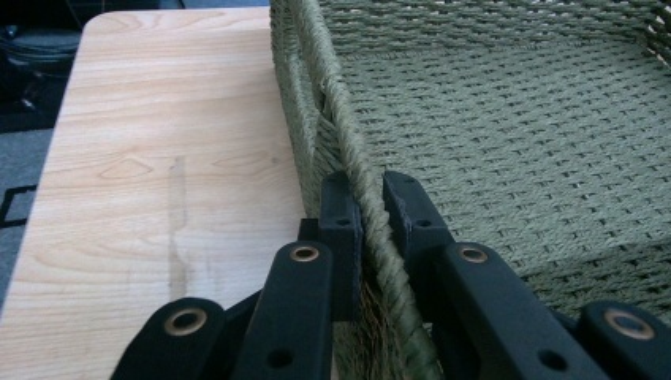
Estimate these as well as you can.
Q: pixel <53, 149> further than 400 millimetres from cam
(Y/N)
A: N
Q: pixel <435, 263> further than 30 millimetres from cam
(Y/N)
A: Y
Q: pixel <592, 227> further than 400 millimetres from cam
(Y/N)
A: N
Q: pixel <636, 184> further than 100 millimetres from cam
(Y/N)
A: Y
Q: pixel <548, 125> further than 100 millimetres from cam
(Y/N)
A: Y
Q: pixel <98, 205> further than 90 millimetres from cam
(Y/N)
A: Y
